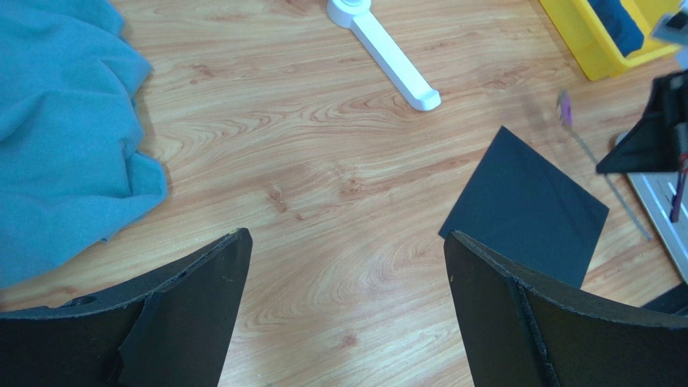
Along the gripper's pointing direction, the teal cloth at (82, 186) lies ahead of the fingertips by 12.1 cm.
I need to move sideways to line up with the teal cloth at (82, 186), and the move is 23.8 cm to the left.
